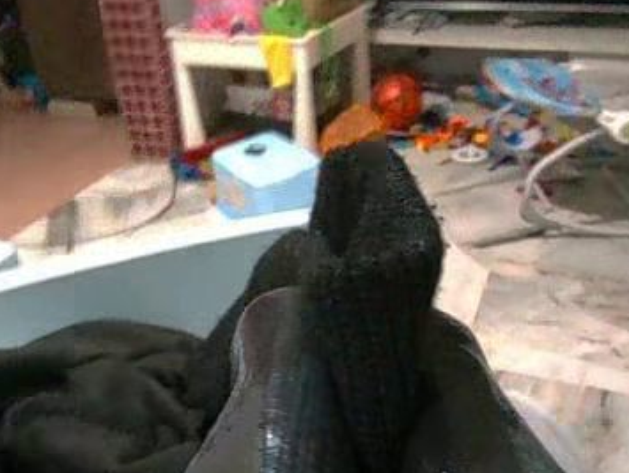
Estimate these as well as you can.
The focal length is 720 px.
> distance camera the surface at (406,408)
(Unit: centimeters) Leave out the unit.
6.5
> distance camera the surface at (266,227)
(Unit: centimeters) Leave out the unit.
53.7
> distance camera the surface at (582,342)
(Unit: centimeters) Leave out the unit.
142.6
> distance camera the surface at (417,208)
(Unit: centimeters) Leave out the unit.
7.1
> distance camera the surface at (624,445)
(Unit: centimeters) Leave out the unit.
118.1
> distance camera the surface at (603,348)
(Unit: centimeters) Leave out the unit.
140.6
